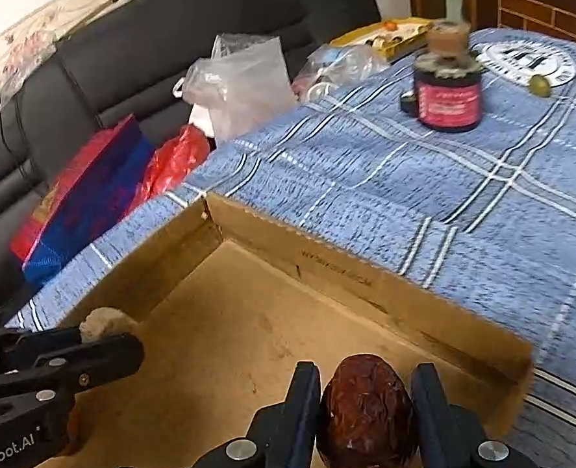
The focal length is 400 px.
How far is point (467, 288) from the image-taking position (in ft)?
0.62

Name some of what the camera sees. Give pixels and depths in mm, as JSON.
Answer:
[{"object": "dark red wrinkled date", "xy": [367, 422], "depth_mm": 87}]

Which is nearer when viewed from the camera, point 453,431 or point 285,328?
point 453,431

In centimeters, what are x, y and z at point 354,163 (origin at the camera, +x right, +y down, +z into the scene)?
(4.7, -5.1, 28.3)

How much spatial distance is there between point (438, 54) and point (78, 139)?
88.6 centimetres

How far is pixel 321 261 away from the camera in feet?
0.63

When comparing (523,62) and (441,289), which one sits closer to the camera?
(441,289)

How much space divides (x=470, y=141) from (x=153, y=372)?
0.27m

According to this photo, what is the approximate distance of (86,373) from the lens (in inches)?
5.30

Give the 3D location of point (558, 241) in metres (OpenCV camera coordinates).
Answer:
(0.159, 0.002, 0.196)

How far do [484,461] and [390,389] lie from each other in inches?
1.47

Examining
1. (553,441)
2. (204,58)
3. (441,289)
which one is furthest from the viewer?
(204,58)

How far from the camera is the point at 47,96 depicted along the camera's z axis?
82.4cm

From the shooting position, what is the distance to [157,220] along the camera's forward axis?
287 mm

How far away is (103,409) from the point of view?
0.19 m

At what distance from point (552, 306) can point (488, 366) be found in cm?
5.6

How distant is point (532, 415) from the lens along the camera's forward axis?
0.14 meters

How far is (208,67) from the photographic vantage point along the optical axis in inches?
25.52
